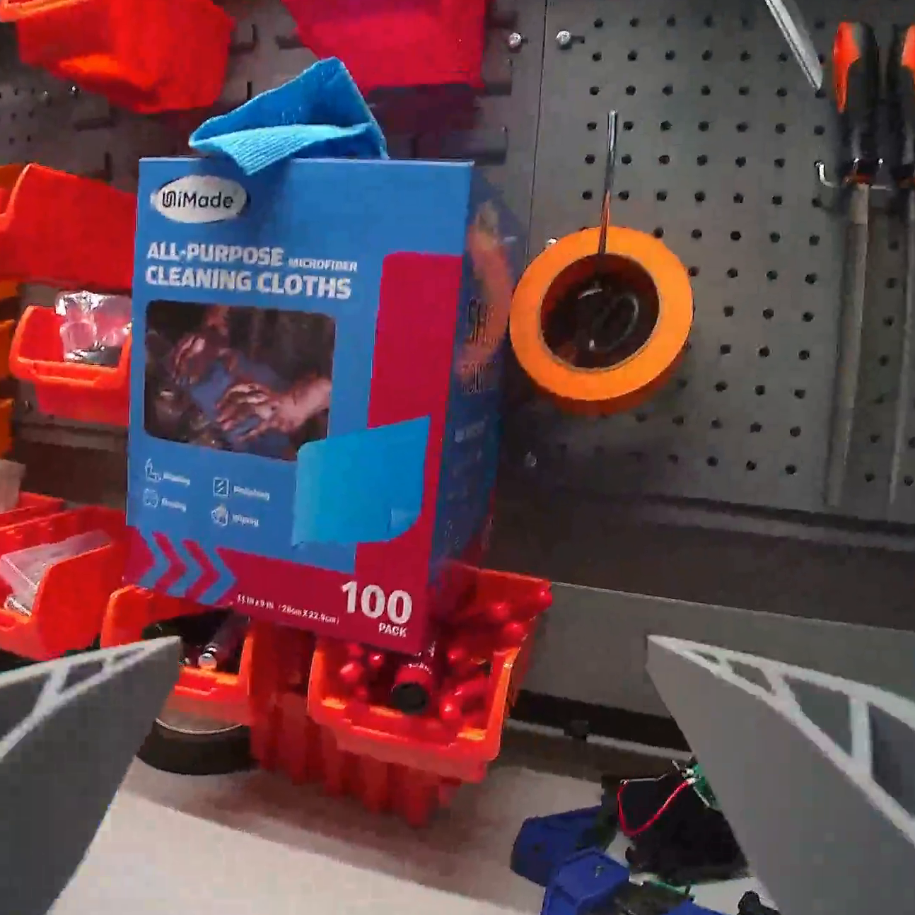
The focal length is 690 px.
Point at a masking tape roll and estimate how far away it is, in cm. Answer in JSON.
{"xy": [638, 257], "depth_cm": 42.5}
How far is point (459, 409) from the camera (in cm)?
34.0
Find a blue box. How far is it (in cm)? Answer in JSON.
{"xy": [317, 300], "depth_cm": 32.8}
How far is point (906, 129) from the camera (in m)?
0.379
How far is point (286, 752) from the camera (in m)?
0.475
